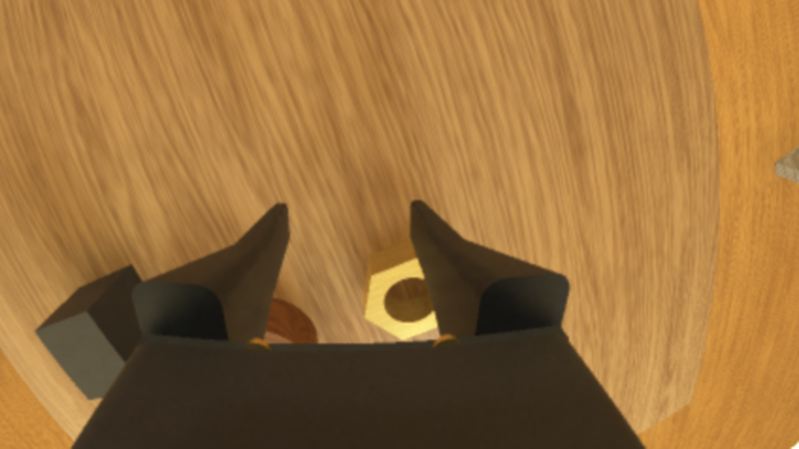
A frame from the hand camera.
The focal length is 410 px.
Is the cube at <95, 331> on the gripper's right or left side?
Left.
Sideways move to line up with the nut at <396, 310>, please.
2.2 cm right.
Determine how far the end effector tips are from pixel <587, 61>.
13.1 cm.
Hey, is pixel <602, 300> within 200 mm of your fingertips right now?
Yes.
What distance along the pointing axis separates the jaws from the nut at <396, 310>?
1.1 cm.
